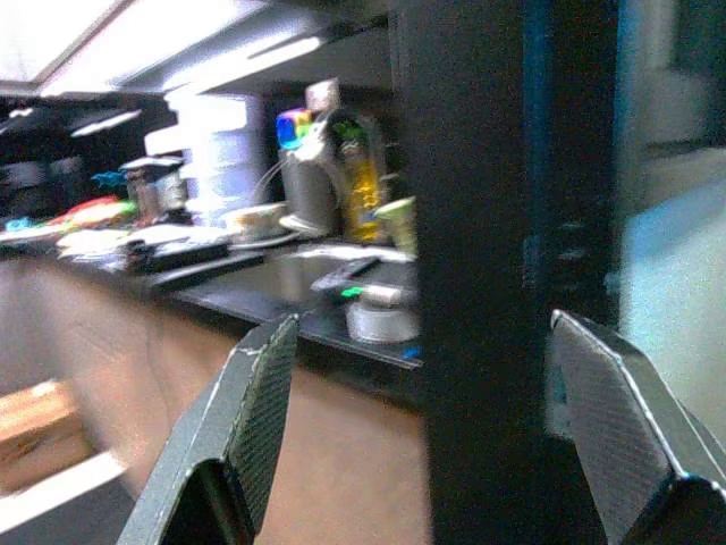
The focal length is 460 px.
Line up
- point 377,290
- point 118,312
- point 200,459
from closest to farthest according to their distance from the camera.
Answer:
point 200,459 < point 377,290 < point 118,312

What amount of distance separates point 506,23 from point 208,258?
75.1 centimetres

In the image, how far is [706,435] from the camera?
0.227 feet

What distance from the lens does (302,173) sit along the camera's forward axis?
3.646 feet

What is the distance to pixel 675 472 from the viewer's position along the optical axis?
6.4 cm

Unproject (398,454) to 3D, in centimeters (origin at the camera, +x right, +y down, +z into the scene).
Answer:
(3.1, 17.8, 45.0)

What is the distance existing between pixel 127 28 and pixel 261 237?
1.993 feet

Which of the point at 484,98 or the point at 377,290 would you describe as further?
the point at 377,290

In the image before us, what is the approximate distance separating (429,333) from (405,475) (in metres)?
0.21

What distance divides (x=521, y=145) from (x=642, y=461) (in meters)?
0.20

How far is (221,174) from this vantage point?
120.1cm

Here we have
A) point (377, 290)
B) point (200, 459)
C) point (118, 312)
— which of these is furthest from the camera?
point (118, 312)

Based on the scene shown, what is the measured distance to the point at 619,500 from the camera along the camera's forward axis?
77 millimetres

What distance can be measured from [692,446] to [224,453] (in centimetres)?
6.8

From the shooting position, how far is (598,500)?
0.280 ft

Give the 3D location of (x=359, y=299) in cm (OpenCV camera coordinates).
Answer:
(-0.9, 3.0, 51.9)

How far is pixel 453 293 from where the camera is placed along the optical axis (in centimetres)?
28.9

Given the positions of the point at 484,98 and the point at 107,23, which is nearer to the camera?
the point at 484,98

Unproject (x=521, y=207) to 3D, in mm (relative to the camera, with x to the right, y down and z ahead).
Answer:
(83, -36, 250)

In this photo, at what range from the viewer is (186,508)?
0.06m

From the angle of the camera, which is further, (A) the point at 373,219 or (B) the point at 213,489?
(A) the point at 373,219

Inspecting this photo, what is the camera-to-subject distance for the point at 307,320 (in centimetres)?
54.4
